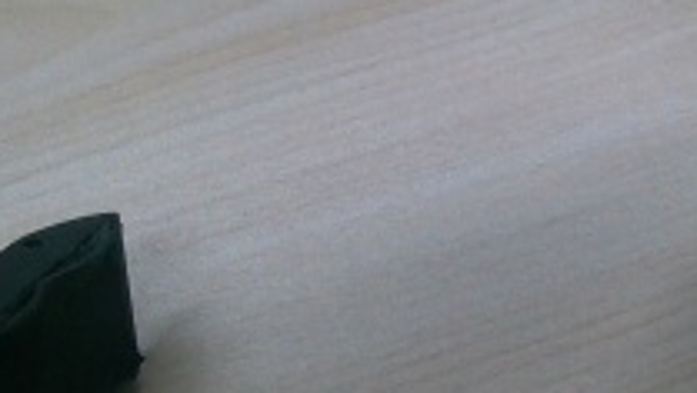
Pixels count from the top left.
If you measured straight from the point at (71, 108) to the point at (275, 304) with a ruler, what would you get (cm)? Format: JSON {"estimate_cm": 5.0}
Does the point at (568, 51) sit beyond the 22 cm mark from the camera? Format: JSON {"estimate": false}
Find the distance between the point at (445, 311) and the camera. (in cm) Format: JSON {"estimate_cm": 10.2}
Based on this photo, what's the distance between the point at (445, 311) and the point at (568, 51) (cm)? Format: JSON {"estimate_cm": 5.1}
